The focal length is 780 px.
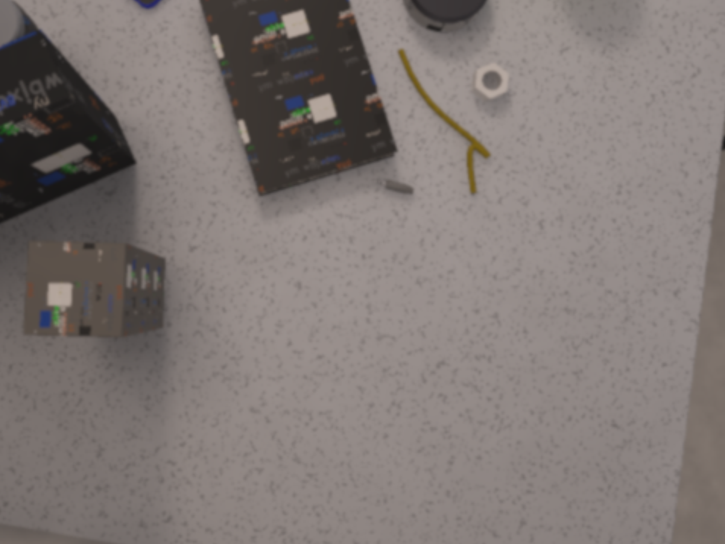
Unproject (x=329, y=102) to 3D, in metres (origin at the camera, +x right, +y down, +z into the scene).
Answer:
(-0.033, -0.168, 0.765)

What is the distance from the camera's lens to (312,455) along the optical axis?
77.4 cm

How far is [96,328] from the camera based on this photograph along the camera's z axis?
55.4 centimetres

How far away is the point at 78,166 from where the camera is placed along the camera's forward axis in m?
0.678

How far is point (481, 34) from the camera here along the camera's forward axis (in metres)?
0.809

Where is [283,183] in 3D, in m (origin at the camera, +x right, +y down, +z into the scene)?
(-0.077, -0.087, 0.757)

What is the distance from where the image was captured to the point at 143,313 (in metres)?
0.645

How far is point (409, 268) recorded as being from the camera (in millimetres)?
792

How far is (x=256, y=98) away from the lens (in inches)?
29.80

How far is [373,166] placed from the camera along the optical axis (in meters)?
0.791

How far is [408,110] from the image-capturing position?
0.798 meters

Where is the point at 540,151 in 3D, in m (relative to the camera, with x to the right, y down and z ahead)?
(0.181, -0.124, 0.811)
